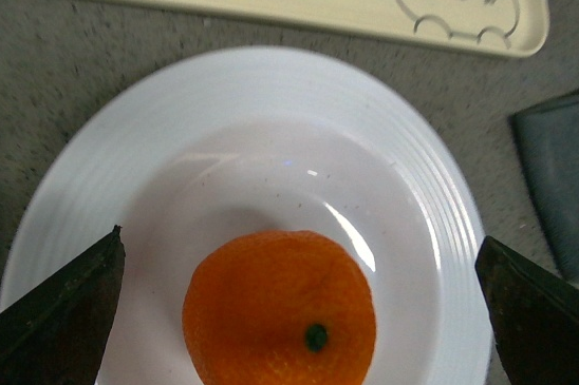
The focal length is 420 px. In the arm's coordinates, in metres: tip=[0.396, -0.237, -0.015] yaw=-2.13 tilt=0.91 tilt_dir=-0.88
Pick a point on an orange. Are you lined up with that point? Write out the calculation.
Orange: at (279, 324)
Going straight down, the gripper lands at: (235, 267)
Offset right in the picture ≈ 0.010 m
Offset up in the picture ≈ -0.017 m
Picture right, in the arm's axes = (cos(yaw), sin(yaw)) = (cos(-2.13), sin(-2.13)) = (-0.531, -0.848)
Picture up, in the arm's axes = (-sin(yaw), cos(yaw)) = (0.848, -0.531)
Move = offset right × picture right + offset up × picture up = 0.010 × (-0.531, -0.848) + (-0.017) × (0.848, -0.531) = (-0.020, 0.001) m
Target = tip + move = (0.396, -0.237) + (-0.020, 0.001) = (0.376, -0.236) m
Length of the move = √((-0.020)² + 0.001²) = 0.02002 m
Lined up (within 0.02 m)? 0.02002 ≥ 0.02, so no
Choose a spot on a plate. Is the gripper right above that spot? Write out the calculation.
Plate: at (427, 189)
Going straight down, the gripper lands at: (235, 267)
Offset right in the picture ≈ 0.103 m
Offset up in the picture ≈ 0.044 m
Picture right, in the arm's axes = (cos(yaw), sin(yaw)) = (cos(-2.13), sin(-2.13)) = (-0.531, -0.848)
Picture up, in the arm's axes = (-sin(yaw), cos(yaw)) = (0.848, -0.531)
Move = offset right × picture right + offset up × picture up = 0.103 × (-0.531, -0.848) + 0.044 × (0.848, -0.531) = (-0.017, -0.111) m
Target = tip + move = (0.396, -0.237) + (-0.017, -0.111) = (0.379, -0.348) m
Length of the move = √((-0.017)² + (-0.111)²) = 0.112 m
Lined up (within 0.02 m)? 0.112 ≥ 0.02, so no
